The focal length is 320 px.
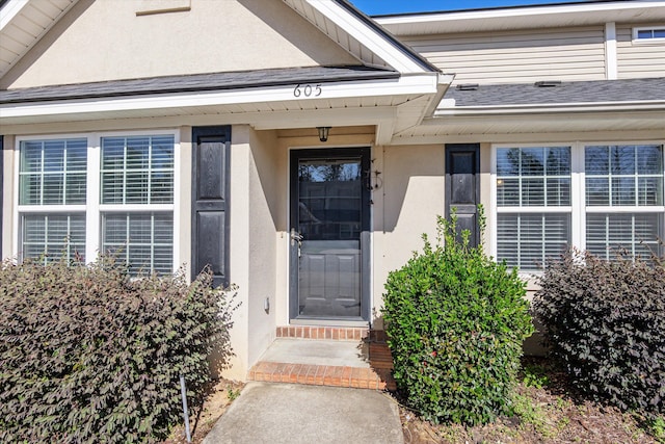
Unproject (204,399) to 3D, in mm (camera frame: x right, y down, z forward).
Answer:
(-1294, 1791, 3217)

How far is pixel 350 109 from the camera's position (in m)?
3.40

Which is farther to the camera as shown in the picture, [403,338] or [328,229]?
[328,229]

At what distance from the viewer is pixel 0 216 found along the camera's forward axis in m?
4.07

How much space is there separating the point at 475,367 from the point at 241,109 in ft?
11.0

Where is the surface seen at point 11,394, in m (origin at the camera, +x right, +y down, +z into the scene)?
(-2.51, 1.35, 2.50)

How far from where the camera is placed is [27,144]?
13.3 feet

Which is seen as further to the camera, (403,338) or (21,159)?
(21,159)

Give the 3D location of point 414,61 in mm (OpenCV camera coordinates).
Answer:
(761, -1494, 2979)

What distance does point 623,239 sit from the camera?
3977mm

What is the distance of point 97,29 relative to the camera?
3.83m

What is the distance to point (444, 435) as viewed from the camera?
269 centimetres

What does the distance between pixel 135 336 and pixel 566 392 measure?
13.5ft

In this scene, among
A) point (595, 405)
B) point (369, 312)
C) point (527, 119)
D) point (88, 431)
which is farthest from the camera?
point (369, 312)

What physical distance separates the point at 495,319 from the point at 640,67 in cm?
475

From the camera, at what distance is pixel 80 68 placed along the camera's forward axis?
12.7ft

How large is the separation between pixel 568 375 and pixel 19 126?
7.02m

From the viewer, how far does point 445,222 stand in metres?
3.77

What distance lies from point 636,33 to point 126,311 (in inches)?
290

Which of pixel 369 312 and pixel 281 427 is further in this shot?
pixel 369 312

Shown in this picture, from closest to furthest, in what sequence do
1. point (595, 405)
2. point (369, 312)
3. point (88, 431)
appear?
1. point (88, 431)
2. point (595, 405)
3. point (369, 312)

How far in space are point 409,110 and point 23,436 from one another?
442cm

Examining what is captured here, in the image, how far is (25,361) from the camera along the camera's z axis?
2.54 m
